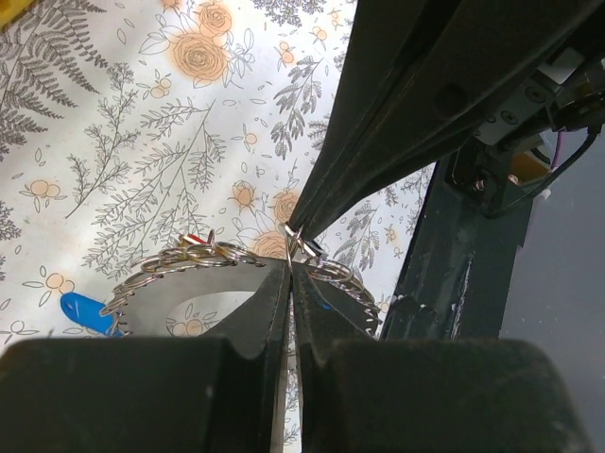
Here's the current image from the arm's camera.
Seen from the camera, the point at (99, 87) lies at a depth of 26.1 cm.
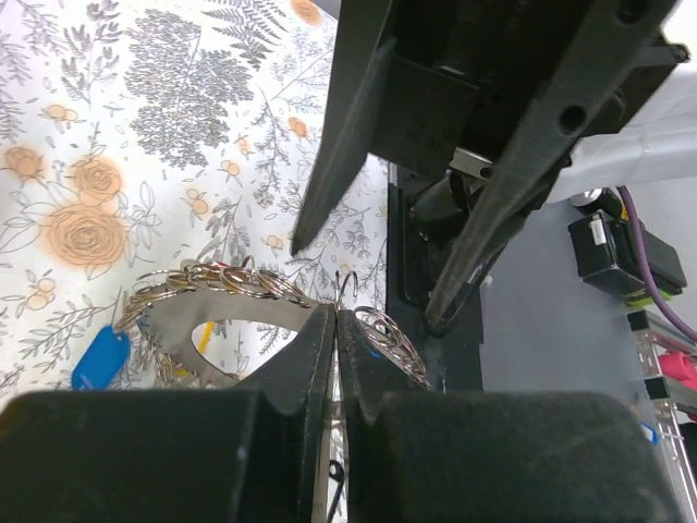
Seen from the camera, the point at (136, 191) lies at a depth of 28.7 cm.
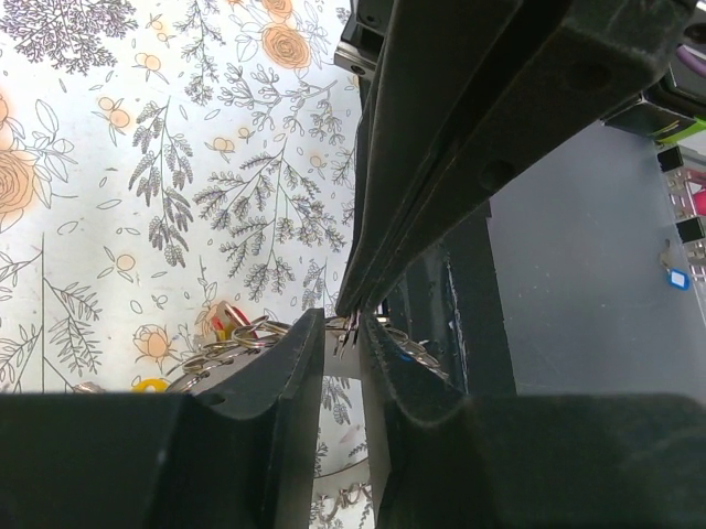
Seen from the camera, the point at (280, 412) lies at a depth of 6.4 cm.
